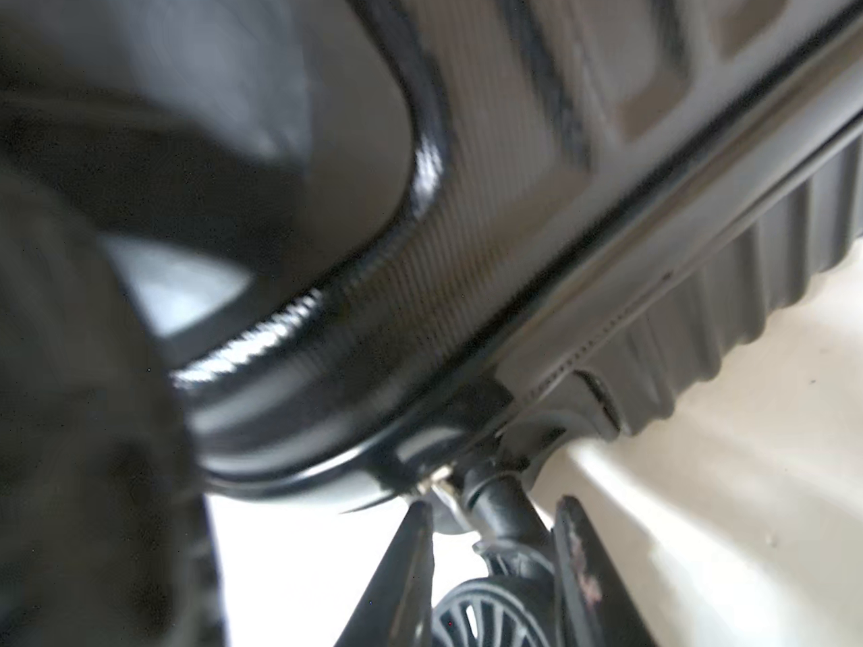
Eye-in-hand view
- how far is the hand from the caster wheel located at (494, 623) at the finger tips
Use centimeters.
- 2.7 cm, roughly.
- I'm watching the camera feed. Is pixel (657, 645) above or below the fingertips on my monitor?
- Pixel (657, 645) appears below the fingertips in the shot.
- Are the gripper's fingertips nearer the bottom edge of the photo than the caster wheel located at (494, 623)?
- No.
